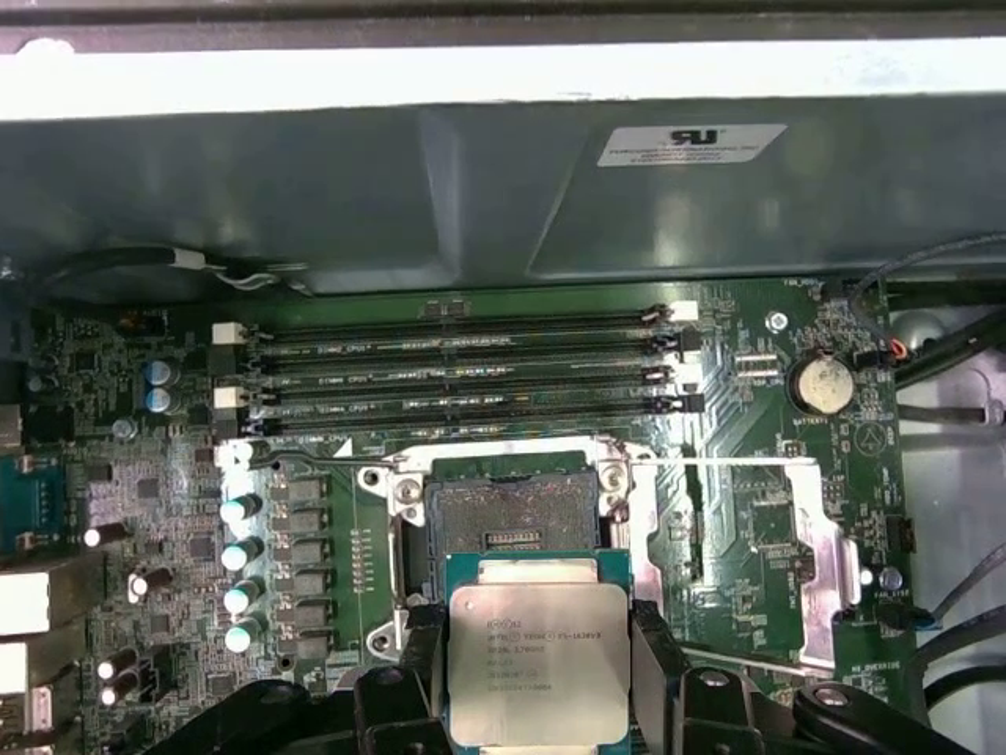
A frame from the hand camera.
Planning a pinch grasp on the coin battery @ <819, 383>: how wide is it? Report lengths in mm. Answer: 23 millimeters
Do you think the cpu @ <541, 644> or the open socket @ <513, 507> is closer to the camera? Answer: The cpu
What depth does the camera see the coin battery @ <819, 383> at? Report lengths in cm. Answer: 21.8 centimeters
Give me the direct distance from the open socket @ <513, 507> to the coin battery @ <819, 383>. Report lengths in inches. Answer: 4.6 inches
